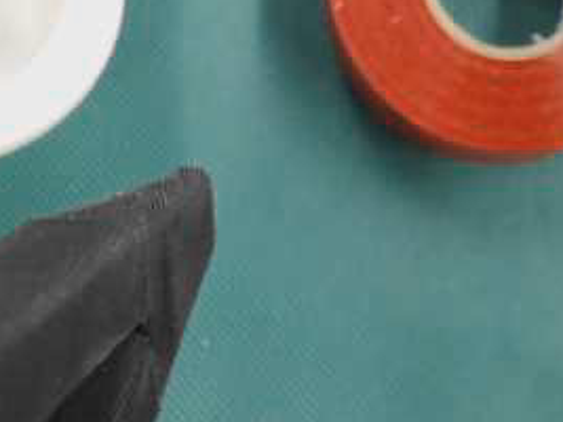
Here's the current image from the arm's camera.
Prompt: Next: point [68, 266] or point [355, 55], which is closer to the camera?
Response: In the depth comparison of point [68, 266] and point [355, 55], the closer one is point [68, 266].

Prompt: Order point [443, 184] and point [146, 264] by distance to the camera: which is closest?
Response: Looking at point [443, 184] and point [146, 264], the camera sits closer to point [146, 264].

Prompt: Estimate depth: point [154, 142]. (in millimeters)
Response: From the look of it, point [154, 142] is 277 millimeters from the camera.

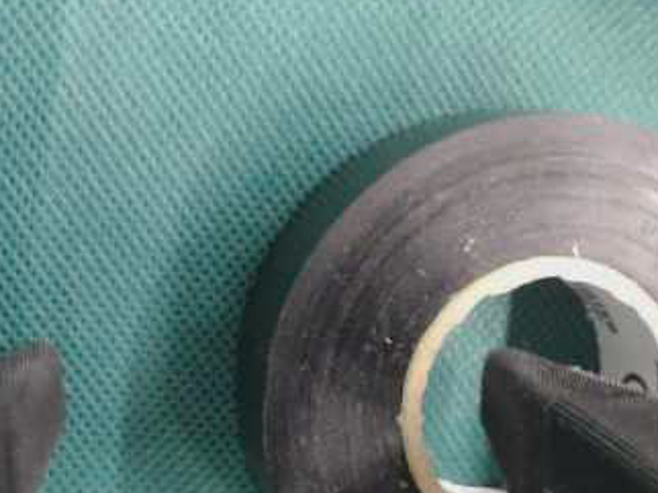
Prompt: Estimate depth: point [358, 41]. (in millimeters)
Response: From the look of it, point [358, 41] is 164 millimeters from the camera.

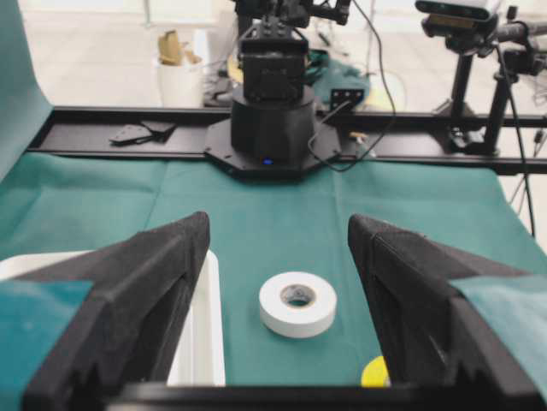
Prompt: Estimate depth: point [261, 340]. (in millimeters)
Response: From the look of it, point [261, 340] is 514 millimeters from the camera.

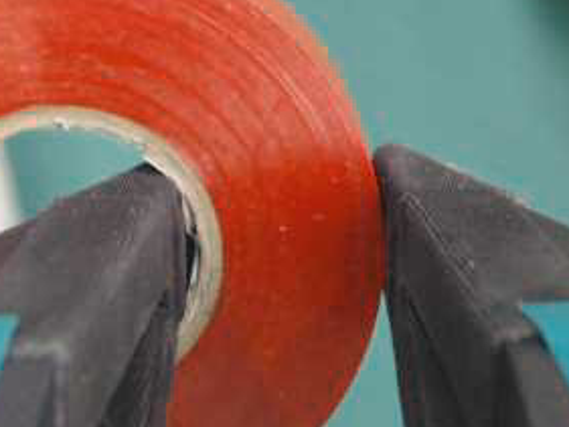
Prompt: Estimate depth: point [533, 387]. (in millimeters)
Response: From the look of it, point [533, 387] is 87 millimeters from the camera.

